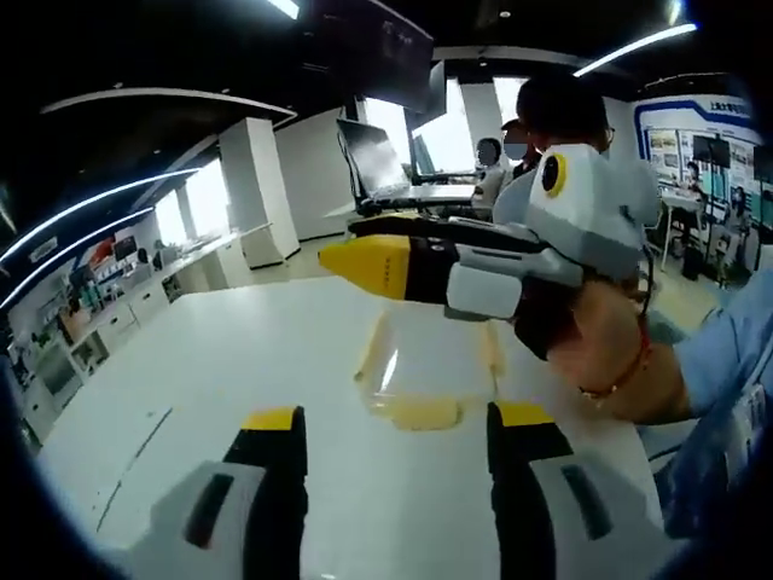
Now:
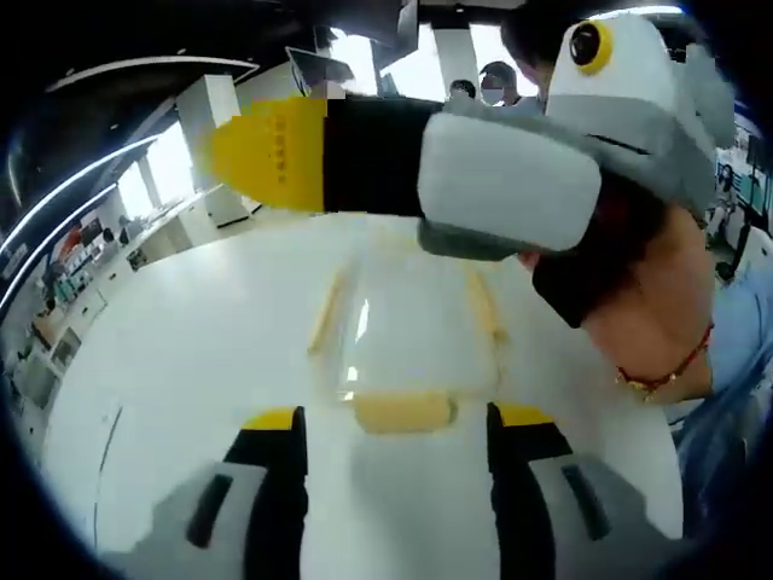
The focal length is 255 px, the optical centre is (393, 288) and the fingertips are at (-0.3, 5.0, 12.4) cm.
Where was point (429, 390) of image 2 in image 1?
[442, 401]
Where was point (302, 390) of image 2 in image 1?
[340, 401]
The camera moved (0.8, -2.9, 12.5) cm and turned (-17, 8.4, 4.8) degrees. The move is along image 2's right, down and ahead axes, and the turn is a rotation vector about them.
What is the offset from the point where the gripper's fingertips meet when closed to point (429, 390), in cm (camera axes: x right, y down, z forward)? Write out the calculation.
Match in image 1: (442, 401)
Lens distortion: too large to triangulate
Depth by eye ≈ 15.8 cm
Right of the camera ≈ 2.4 cm
Down from the camera ≈ 6.8 cm
From the fingertips = (right, down, depth) - fingertips = (2.4, 6.8, 15.8) - (-0.3, 5.0, 12.4) = (2.7, 1.8, 3.4) cm
Between the fingers? no
